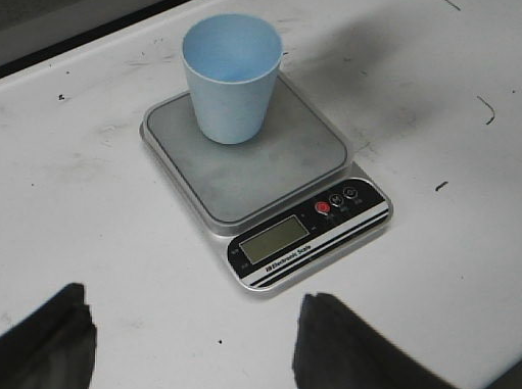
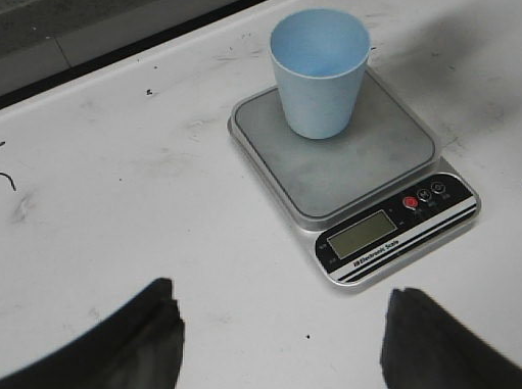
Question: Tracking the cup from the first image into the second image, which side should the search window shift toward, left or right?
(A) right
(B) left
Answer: (A) right

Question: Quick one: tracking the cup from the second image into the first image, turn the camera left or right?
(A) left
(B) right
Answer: (A) left

